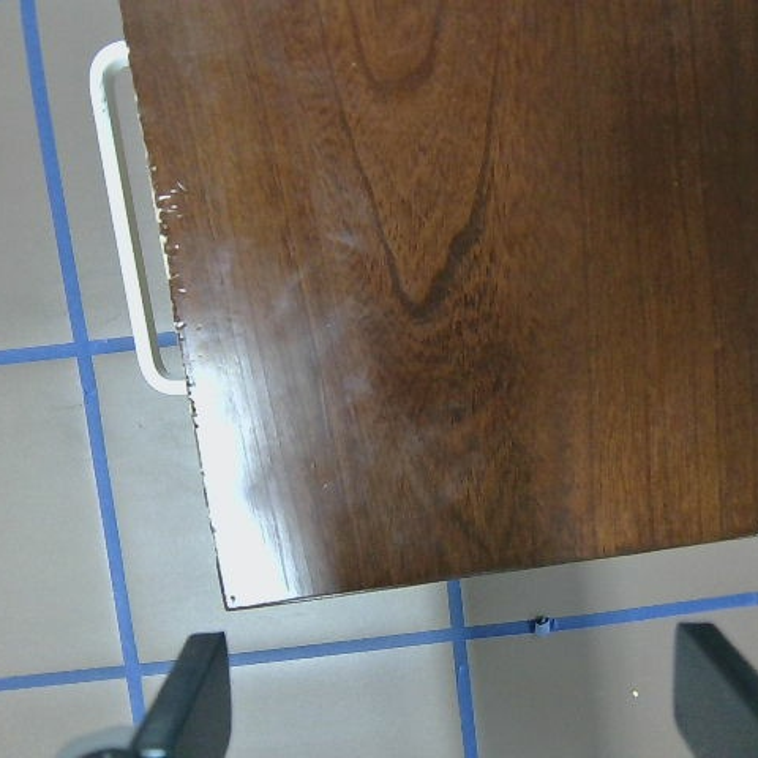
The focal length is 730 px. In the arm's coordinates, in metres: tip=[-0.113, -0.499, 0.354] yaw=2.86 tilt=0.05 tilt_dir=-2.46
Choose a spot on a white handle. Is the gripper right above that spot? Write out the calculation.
White handle: at (112, 59)
Going straight down, the gripper lands at: (412, 491)
Offset right in the image ≈ -0.132 m
Offset up in the image ≈ 0.196 m
Image right, in the arm's axes = (cos(yaw), sin(yaw)) = (cos(2.86), sin(2.86)) = (-0.961, 0.278)
Image up, in the arm's axes = (-sin(yaw), cos(yaw)) = (-0.278, -0.961)
Move = offset right × image right + offset up × image up = -0.132 × (-0.961, 0.278) + 0.196 × (-0.278, -0.961) = (0.072, -0.225) m
Target = tip + move = (-0.113, -0.499) + (0.072, -0.225) = (-0.041, -0.724) m
Length of the move = √(0.072² + (-0.225)²) = 0.236 m
Lined up (within 0.02 m)? 0.236 ≥ 0.02, so no
